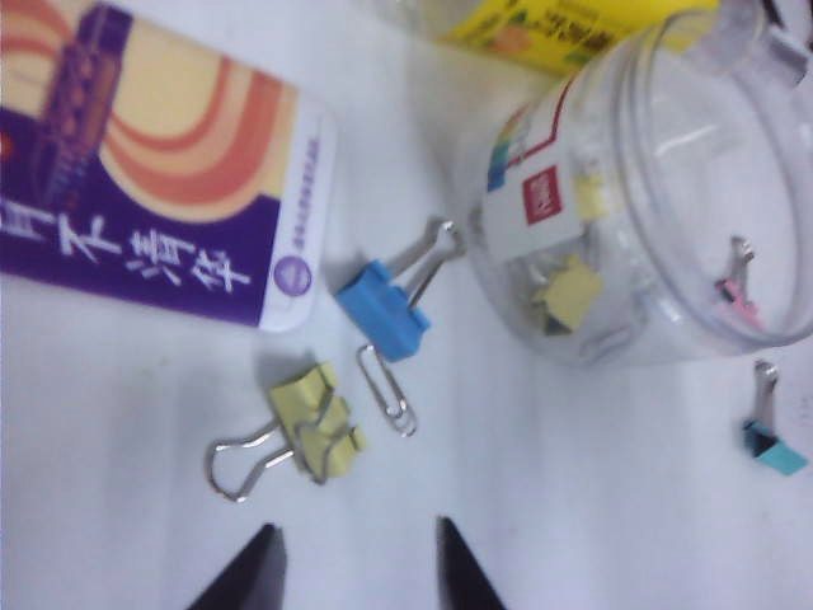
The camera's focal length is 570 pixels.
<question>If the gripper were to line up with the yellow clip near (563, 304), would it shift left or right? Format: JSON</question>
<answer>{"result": "right"}</answer>
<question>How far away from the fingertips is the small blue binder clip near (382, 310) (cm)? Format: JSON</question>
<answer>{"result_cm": 7.0}</answer>
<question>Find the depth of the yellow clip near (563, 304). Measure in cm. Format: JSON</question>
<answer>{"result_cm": 17.2}</answer>
